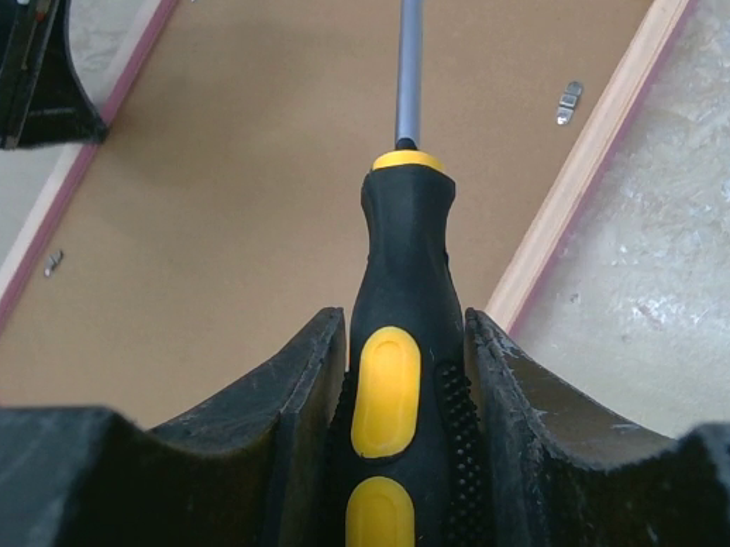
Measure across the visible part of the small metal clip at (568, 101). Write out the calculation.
Real span ≈ 2.5 cm
Edge pixels: (558, 124), (577, 82)
Span in pixels = √((577 - 558)² + (124 - 82)²) = 46 px
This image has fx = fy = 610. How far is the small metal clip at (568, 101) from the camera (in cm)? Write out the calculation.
Distance from the camera = focal length · real span / span in pixels = 610 · 2.5 / 46 = 33.2 cm
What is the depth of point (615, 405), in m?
0.283
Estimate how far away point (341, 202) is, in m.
0.349
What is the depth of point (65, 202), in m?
0.437
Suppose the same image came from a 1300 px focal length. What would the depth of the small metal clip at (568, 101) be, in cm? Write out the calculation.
Distance from the camera = focal length · real span / span in pixels = 1300 · 2.5 / 46 = 70.7 cm
